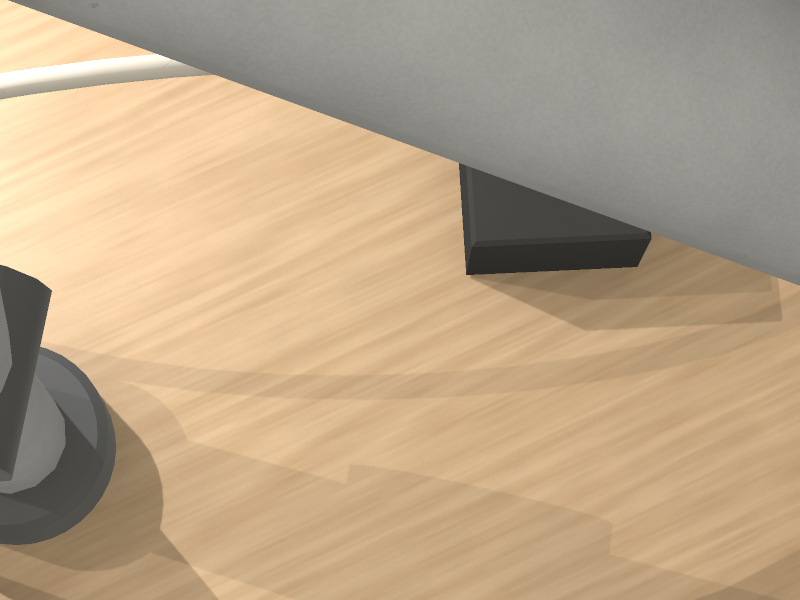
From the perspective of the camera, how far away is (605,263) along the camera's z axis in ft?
2.83

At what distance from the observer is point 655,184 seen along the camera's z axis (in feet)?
1.07

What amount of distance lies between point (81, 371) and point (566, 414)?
212 mm

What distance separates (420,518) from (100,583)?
140 millimetres

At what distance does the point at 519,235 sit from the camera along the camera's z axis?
825mm

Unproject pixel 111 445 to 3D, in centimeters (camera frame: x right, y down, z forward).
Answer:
(-12.3, 6.2, 82.7)

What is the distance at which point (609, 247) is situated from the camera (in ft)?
2.75

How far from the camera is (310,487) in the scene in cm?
84.4

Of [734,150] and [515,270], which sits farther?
[515,270]

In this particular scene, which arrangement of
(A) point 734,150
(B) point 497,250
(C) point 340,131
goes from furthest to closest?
(C) point 340,131, (B) point 497,250, (A) point 734,150

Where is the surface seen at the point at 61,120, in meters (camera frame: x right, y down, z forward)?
(-0.154, -0.082, 0.885)

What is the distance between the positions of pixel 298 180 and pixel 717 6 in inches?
22.41

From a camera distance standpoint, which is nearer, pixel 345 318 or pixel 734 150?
pixel 734 150

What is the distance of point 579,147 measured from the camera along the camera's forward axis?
31.5 centimetres

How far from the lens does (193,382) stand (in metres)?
0.85

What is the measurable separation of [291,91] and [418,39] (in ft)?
0.07

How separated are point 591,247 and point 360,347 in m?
0.11

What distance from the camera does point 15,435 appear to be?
0.68 metres

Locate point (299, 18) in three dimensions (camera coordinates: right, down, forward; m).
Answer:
(-0.015, -0.042, 0.287)

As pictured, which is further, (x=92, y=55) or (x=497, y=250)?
(x=92, y=55)

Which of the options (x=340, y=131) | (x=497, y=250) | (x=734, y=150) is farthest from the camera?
(x=340, y=131)

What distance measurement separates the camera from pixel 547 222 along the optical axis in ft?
2.71

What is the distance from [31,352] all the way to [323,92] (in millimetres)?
404
